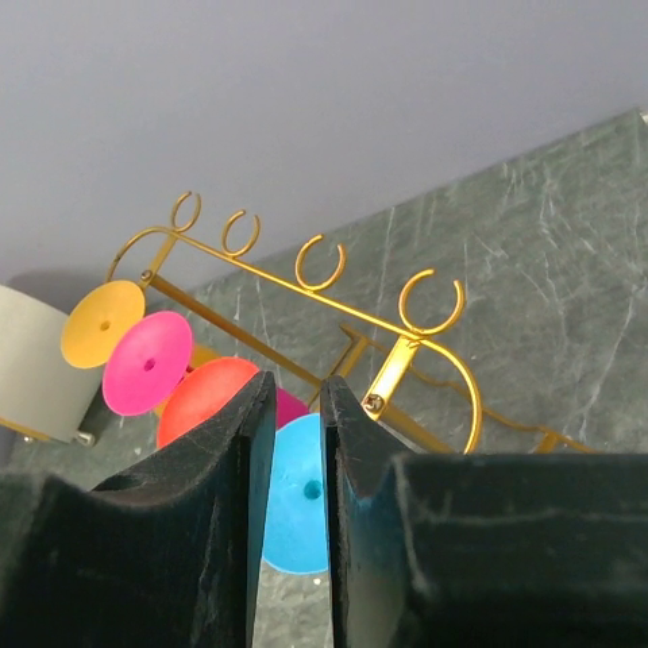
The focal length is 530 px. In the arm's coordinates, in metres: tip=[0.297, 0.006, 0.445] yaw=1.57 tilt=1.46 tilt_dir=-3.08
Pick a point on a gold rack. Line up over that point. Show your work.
Gold rack: pixel (413, 338)
Where the gripper would land: (552, 567)
Offset right in the image ≈ -0.001 m
Offset up in the image ≈ 0.067 m
Image right, in the arm's axes = (cos(yaw), sin(yaw)) = (cos(1.57), sin(1.57)) = (0.001, 1.000)
Image up, in the arm's axes = (-sin(yaw), cos(yaw)) = (-1.000, 0.001)
Move = offset right × image right + offset up × image up = -0.001 × (0.001, 1.000) + 0.067 × (-1.000, 0.001) = (-0.067, -0.001) m
Target = tip + move = (0.297, 0.006) + (-0.067, -0.001) = (0.230, 0.005) m
Length of the move = √((-0.067)² + (-0.001)²) = 0.067 m
Lined up before the move (within 0.02 m)? 0.067 ≥ 0.02, so no
